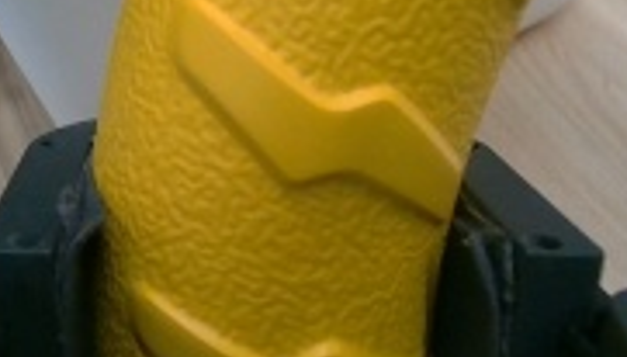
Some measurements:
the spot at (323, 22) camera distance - 6.4 cm.
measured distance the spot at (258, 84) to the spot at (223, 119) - 0.5 cm.
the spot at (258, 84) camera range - 6.5 cm.
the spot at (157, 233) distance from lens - 7.2 cm.
